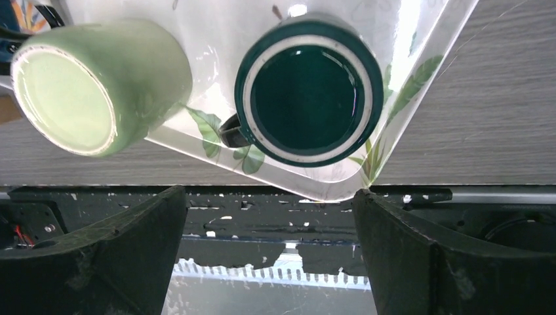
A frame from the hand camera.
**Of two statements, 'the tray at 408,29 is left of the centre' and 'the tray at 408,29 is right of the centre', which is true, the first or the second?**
the second

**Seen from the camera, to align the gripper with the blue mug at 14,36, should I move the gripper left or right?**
left

